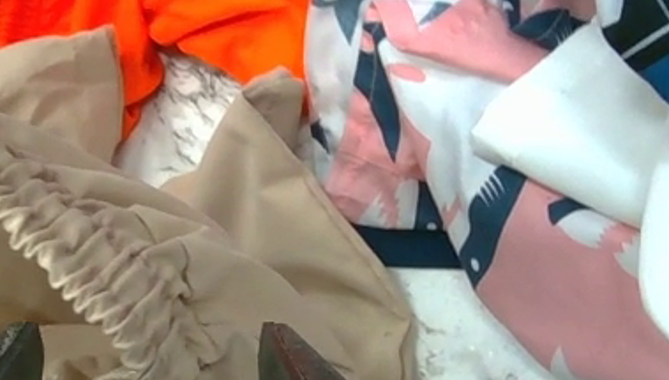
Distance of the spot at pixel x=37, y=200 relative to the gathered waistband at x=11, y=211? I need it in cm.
0.7 cm

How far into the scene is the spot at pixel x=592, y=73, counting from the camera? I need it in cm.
27.1 cm

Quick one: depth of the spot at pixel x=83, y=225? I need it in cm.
15.0 cm

